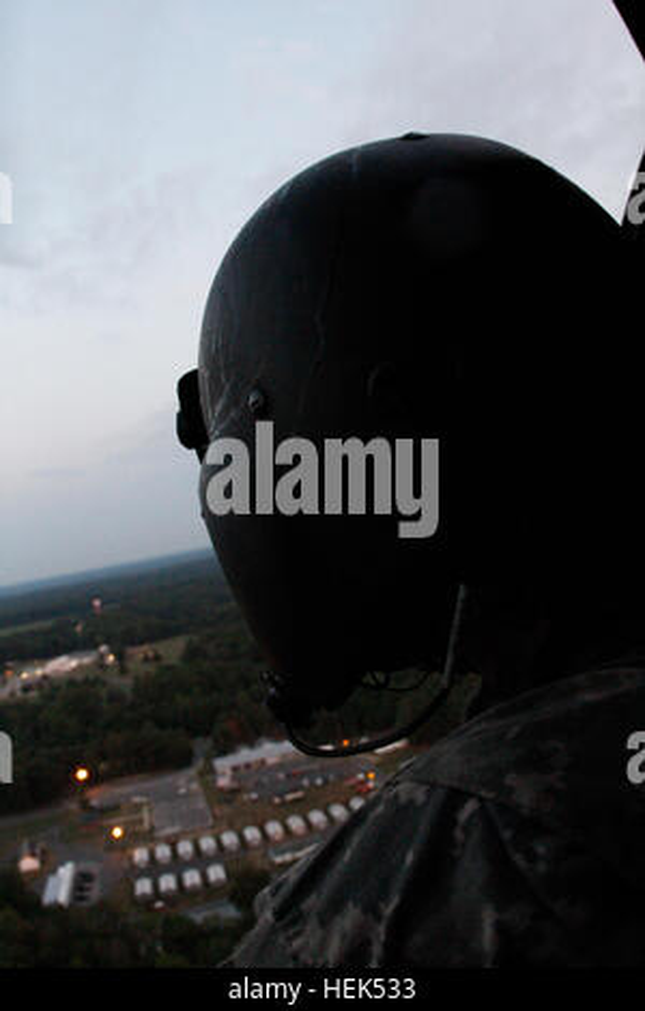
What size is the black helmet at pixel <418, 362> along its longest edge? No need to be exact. I'd say 300mm.
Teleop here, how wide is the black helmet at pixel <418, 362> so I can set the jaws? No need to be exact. Just about 213mm.
